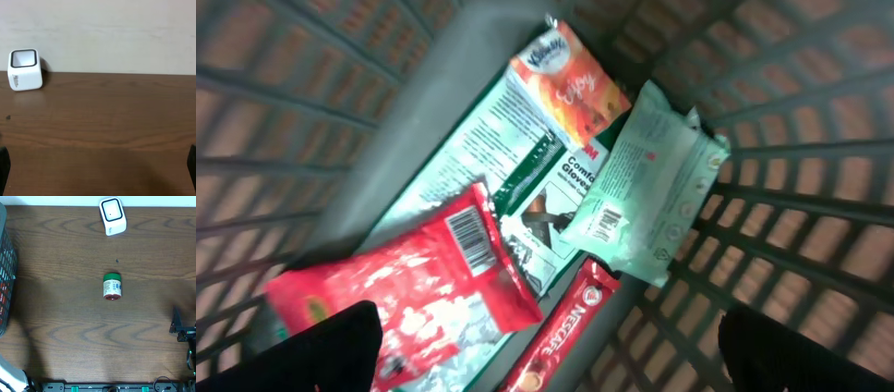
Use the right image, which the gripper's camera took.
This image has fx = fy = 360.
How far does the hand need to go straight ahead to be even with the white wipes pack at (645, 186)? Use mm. Approximately 161 mm.
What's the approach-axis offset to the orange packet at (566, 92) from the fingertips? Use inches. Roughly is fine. Approximately 7 in.
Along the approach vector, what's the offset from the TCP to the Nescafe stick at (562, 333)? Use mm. Approximately 131 mm.
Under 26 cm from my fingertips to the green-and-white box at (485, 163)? Yes.
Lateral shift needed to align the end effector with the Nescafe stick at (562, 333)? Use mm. Right by 12 mm.
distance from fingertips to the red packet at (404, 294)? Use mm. Approximately 166 mm.
